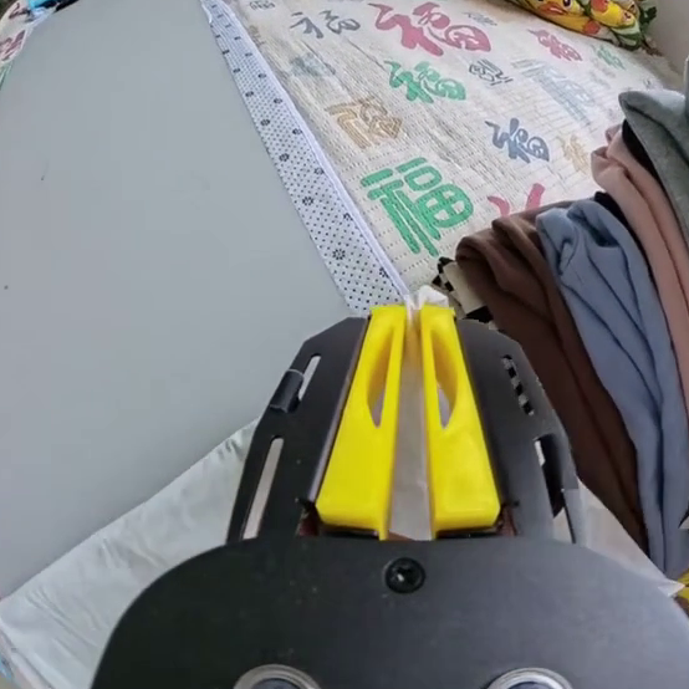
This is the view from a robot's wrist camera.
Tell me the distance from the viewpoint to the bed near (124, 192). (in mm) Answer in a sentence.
The depth of the bed near (124, 192) is 379 millimetres.
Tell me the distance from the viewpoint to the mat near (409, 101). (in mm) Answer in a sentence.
The depth of the mat near (409, 101) is 450 millimetres.
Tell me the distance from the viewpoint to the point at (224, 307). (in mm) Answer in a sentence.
The depth of the point at (224, 307) is 342 millimetres.
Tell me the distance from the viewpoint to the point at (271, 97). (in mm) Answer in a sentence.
The depth of the point at (271, 97) is 436 millimetres.
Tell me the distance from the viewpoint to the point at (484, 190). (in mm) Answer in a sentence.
The depth of the point at (484, 190) is 407 millimetres.
